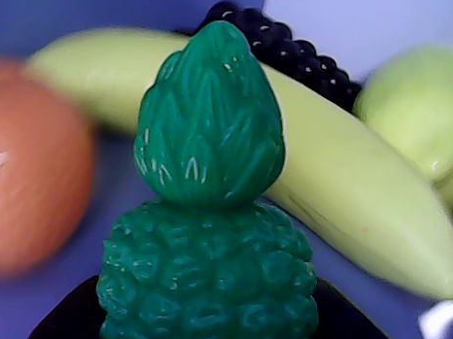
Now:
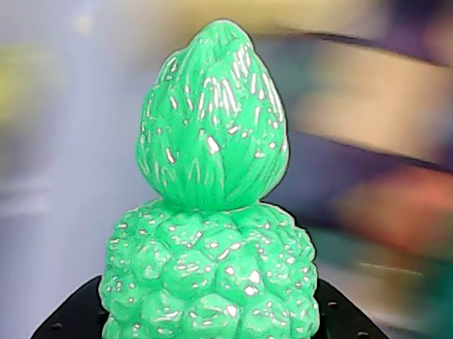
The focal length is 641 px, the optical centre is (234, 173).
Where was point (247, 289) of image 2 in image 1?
moved
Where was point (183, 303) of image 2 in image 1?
moved
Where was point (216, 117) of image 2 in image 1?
moved
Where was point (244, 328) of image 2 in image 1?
moved
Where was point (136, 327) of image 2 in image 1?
moved
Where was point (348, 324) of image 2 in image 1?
on the gripper
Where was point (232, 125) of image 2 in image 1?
moved
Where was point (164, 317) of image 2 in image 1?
moved
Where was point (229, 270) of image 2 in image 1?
moved
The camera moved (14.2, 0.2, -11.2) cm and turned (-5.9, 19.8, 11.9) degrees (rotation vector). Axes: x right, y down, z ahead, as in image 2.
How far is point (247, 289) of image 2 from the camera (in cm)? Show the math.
In image 1: it moved, so can't triangulate
Estimated depth ≈ 10.4 cm
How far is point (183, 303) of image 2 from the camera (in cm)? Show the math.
In image 1: it moved, so can't triangulate
Estimated depth ≈ 10.4 cm
